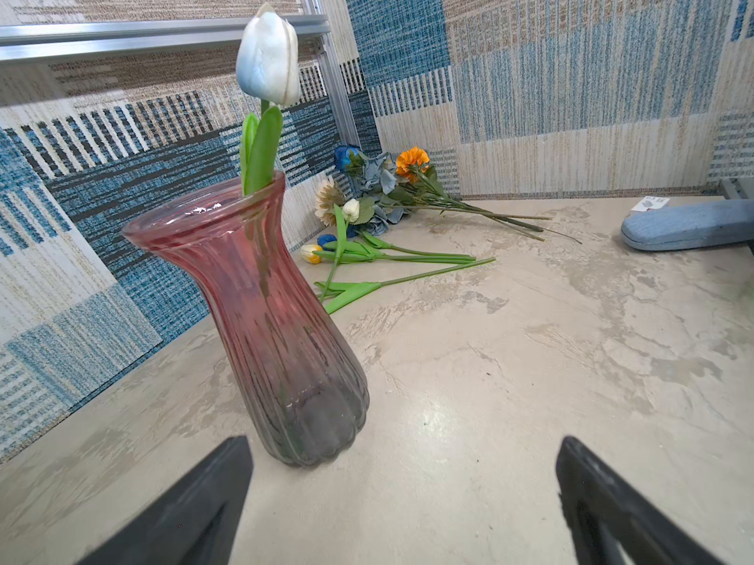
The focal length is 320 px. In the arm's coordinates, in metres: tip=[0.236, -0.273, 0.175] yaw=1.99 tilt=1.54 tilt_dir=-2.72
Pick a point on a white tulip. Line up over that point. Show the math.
White tulip: at (268, 50)
Spot straight below the gripper: below the picture
Error right in the picture ~ -0.033 m
Error up in the picture ~ 0.123 m
Picture right, in the arm's axes = (cos(yaw), sin(yaw)) = (cos(1.99), sin(1.99)) = (-0.407, 0.913)
Picture up, in the arm's axes = (-sin(yaw), cos(yaw)) = (-0.913, -0.407)
Move = error right * picture right + error up * picture up = -0.033 * (-0.407, 0.913) + 0.123 * (-0.913, -0.407) = (-0.099, -0.080) m
New position = tip + move = (0.236, -0.273) + (-0.099, -0.080) = (0.137, -0.353) m
Distance to move = sqrt((-0.099)**2 + (-0.080)**2) = 0.127 m
Lined up to begin with (within 0.02 m)? 0.127 >= 0.02, so no
